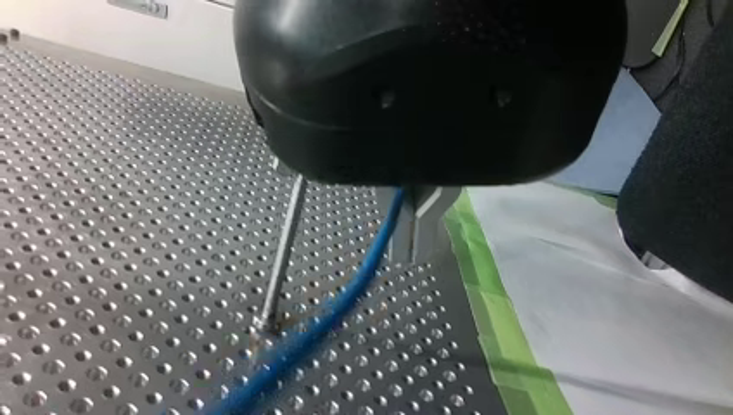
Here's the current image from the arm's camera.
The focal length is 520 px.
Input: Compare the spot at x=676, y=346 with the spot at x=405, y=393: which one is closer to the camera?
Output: spot at x=405, y=393
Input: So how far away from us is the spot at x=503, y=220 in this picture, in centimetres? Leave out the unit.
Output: 60.4
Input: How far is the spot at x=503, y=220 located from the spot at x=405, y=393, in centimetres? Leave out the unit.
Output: 33.5
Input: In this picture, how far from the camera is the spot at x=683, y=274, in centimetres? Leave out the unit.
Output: 67.3
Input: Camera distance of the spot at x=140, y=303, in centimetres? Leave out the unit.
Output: 31.4
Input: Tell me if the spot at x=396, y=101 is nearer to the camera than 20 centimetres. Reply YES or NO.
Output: YES.
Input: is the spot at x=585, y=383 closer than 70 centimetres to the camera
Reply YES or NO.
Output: YES.
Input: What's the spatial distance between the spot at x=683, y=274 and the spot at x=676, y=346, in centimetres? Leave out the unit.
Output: 22.9
